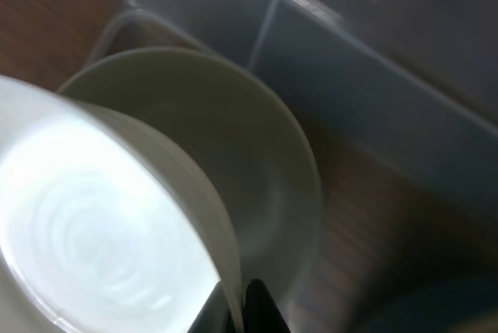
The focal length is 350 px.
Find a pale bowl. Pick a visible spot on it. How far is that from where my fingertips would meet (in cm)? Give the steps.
Where the fingertips would meet: pixel (236, 309), depth ≈ 9.5 cm
Pale bowl: pixel (267, 161), depth ≈ 18.6 cm
Ahead = object depth - fingertip depth = 18.6 - 9.5 = 9.1 cm
Right of the fingertips ≈ 1.6 cm
Down from the fingertips ≈ -4.5 cm
Straight-line distance = sqrt(ahead^2 + right^2 + down^2) = sqrt(9.1^2 + 1.6^2 + (-4.5)^2) = 10.3 cm
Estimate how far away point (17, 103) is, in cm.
11.0
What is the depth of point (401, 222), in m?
0.186
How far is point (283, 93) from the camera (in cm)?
18.4
